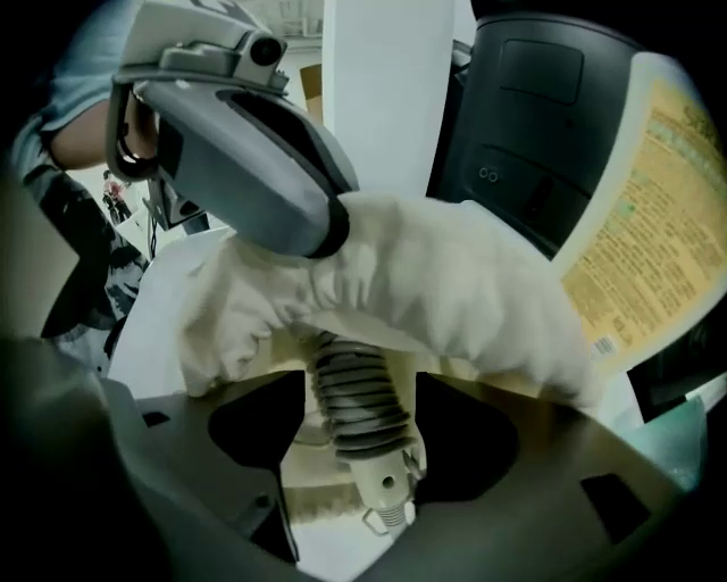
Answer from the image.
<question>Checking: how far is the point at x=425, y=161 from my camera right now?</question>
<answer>Approximately 34.7 cm</answer>
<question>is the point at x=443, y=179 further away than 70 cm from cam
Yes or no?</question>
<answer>No</answer>
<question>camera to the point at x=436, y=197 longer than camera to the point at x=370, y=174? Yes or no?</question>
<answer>Yes</answer>
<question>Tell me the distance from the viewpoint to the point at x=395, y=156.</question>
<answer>Approximately 32.5 cm</answer>
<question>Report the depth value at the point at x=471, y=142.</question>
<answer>Approximately 27.9 cm</answer>
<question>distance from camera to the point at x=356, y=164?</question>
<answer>Approximately 32.1 cm</answer>
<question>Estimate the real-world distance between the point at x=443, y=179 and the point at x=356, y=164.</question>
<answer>Approximately 24.7 cm</answer>
